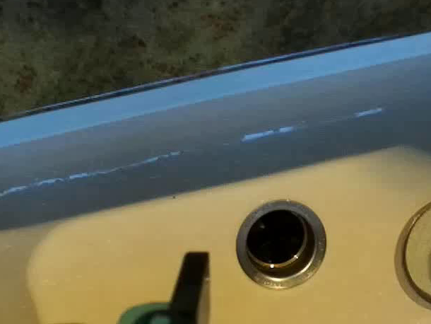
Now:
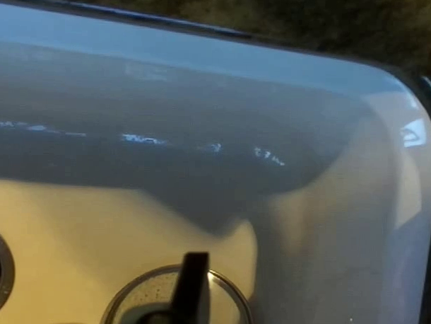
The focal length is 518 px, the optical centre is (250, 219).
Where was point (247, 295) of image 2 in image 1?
out of view
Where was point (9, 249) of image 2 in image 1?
[317, 216]
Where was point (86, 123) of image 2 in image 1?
[357, 105]
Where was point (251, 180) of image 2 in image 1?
out of view
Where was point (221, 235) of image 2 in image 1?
out of view
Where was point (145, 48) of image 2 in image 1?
out of view
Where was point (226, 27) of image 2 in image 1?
out of view
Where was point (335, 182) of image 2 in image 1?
out of view
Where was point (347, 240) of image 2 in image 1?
out of view
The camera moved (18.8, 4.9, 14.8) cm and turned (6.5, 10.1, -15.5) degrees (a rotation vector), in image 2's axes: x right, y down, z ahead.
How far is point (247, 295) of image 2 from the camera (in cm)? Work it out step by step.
In image 1: out of view, so can't triangulate
Estimated depth ≈ 55.0 cm
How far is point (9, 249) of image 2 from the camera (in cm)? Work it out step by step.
In image 1: (317, 216)
Lens distortion: small
With the camera's turn undone = (317, 216) rotated by (-6.5, -10.1, 15.5) degrees = (217, 280)
Disparity in x = 217 - 9 = 208 px
Pixels from centre = 217 - 250 = -33 px
Depth = (focal length × move right - pixels from centre × move ahead) / disparity = (518 × 18.8 - (-33) × 14.8) / 208 = (9738.4 - (-488.4)) / 208 = 10226.8 / 208 = 49.2 cm
